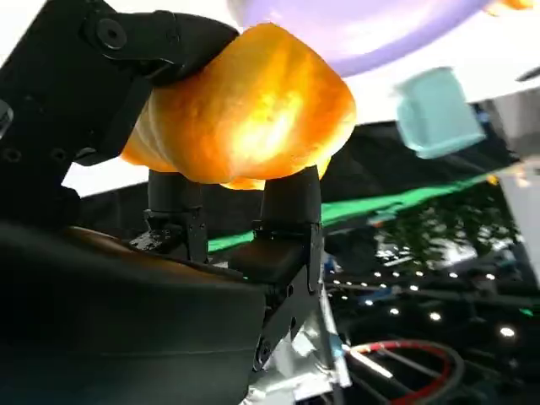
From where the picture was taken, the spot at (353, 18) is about 25 cm away.
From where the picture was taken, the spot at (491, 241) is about 371 cm away.
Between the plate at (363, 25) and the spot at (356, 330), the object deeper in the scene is the spot at (356, 330).
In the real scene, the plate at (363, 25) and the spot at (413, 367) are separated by 397 cm, point to point.
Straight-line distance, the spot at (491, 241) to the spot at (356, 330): 205 cm.
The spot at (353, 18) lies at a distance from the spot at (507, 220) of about 421 cm.
